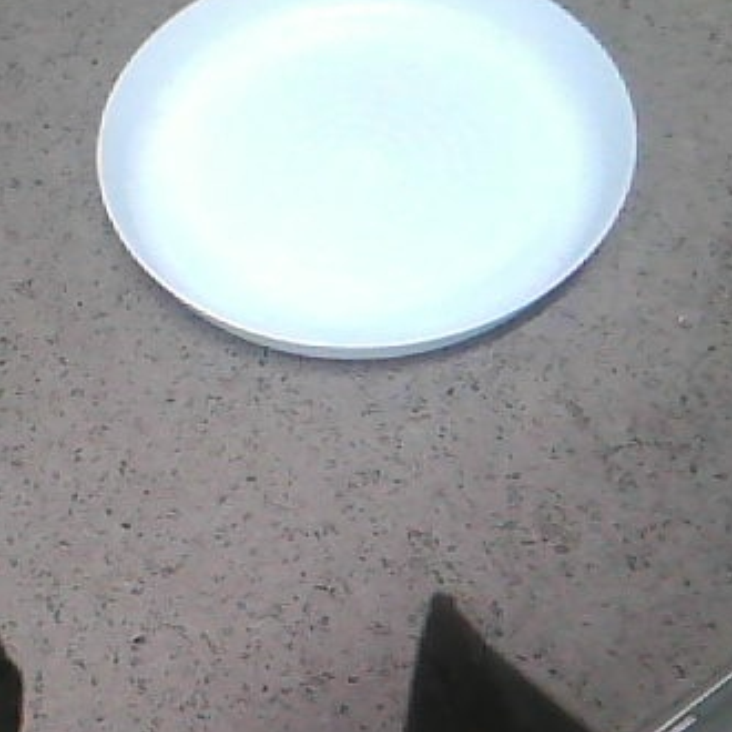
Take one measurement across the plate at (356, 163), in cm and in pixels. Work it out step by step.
Physical size: about 18.1 cm
Opposite edges: (98, 166), (633, 166)
Apparent size = 633 - 98 = 535 px
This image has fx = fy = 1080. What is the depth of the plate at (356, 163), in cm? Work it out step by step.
Distance from the camera = focal length * physical size / apparent size = 1080 * 18.1 / 535 = 36.5 cm
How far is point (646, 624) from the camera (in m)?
0.299
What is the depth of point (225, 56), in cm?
41.8
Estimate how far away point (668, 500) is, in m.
0.315
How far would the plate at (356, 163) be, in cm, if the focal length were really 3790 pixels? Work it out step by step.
Distance from the camera = focal length * physical size / apparent size = 3790 * 18.1 / 535 = 128.2 cm
